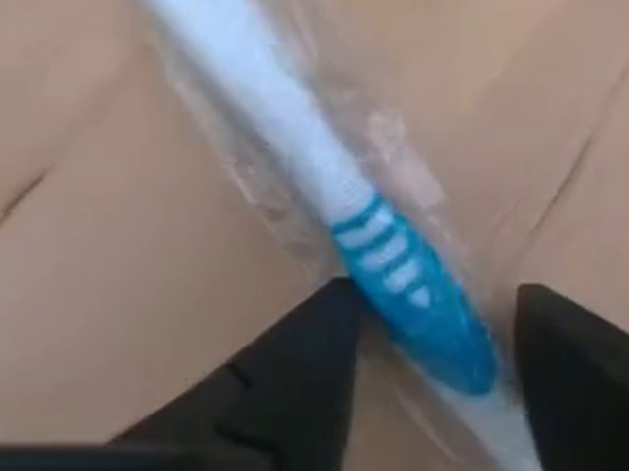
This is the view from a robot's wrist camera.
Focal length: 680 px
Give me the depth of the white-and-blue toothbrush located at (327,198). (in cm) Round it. 9 cm
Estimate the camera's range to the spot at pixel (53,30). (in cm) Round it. 10 cm
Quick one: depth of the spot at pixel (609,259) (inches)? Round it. 4 in
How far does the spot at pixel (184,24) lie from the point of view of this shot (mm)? 97 mm
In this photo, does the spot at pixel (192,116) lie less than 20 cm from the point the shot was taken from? yes
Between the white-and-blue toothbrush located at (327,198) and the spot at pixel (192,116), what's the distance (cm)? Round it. 2 cm
